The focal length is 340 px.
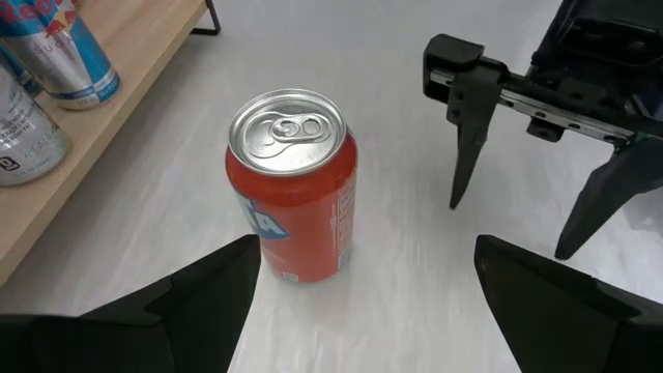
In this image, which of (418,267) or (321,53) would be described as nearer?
(418,267)

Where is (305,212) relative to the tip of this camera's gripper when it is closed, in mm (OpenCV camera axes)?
(-23, -9, 35)

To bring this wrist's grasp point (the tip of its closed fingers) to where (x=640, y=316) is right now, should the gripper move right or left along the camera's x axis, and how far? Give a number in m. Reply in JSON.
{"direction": "right", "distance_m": 0.043}

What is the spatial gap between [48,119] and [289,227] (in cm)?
20.3

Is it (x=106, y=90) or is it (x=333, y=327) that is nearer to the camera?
(x=333, y=327)

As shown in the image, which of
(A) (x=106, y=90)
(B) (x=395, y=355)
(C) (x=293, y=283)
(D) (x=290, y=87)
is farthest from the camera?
(D) (x=290, y=87)

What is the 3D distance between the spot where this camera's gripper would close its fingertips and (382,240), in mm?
151

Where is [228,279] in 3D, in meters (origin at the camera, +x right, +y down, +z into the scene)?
(-0.026, 0.022, 0.082)

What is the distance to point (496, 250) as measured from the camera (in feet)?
0.306

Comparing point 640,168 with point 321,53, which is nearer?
point 640,168

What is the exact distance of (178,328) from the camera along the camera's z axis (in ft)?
0.202

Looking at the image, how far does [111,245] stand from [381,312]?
21.0 centimetres

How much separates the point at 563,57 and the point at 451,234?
0.448ft

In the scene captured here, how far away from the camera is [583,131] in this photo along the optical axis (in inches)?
7.78

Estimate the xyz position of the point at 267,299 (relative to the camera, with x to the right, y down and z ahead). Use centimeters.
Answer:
(-4.6, 7.6, 23.3)

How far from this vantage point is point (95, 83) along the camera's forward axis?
264mm

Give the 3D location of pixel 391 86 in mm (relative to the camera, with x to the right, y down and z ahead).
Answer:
(61, -111, 360)

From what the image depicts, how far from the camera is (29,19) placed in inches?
8.41

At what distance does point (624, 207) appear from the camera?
271 millimetres

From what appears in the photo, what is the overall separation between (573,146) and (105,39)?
0.464 m

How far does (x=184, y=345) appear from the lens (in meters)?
0.064

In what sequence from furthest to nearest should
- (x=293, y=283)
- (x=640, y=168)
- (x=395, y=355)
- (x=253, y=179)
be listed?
(x=293, y=283), (x=395, y=355), (x=640, y=168), (x=253, y=179)

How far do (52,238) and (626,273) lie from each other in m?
0.434

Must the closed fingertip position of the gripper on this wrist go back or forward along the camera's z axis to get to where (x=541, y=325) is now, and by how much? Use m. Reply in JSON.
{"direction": "back", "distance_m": 0.033}

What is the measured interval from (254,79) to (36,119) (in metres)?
0.201

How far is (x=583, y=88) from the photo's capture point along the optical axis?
18.4cm

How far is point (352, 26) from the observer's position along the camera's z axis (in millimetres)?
427
